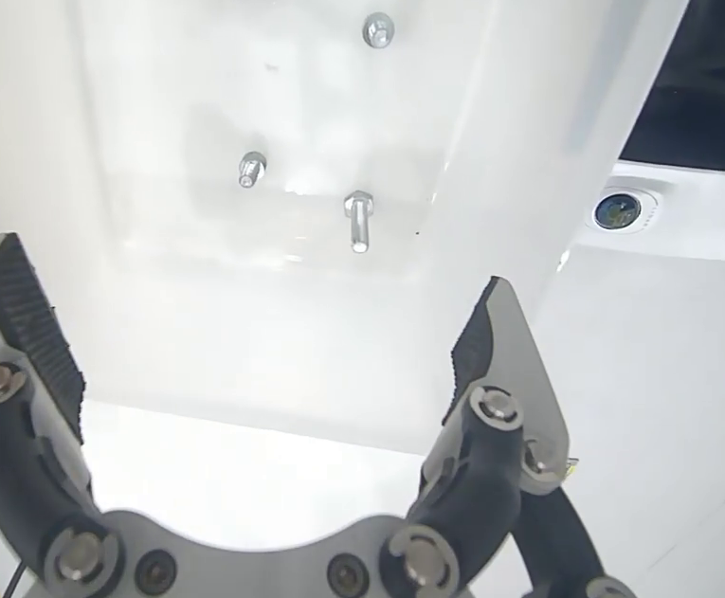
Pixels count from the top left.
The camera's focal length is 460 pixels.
Input: Distance from camera to the bolt at [358, 219]: does it exceed 100 millimeters? Format: JSON
Output: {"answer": true}
Input: i need the depth for the small fastener at [379, 29]
Answer in millimeters. Format: JSON
Output: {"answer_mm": 175}
Input: Estimate the distance from the camera to the spot at [209, 509]. Answer in millimeters. Format: JSON
Output: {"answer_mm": 432}
Input: Give the depth of the spot at [514, 149] relative to the camera. Answer in millimeters. Format: JSON
Output: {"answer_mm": 218}
Input: Which object has the greater depth, the spot at [266, 69] or the spot at [412, 367]? Format: JSON
Output: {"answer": "spot at [412, 367]"}
Input: So how far away from us is the spot at [705, 341] in this picture, in millimeters? Format: JSON
Output: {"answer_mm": 1267}
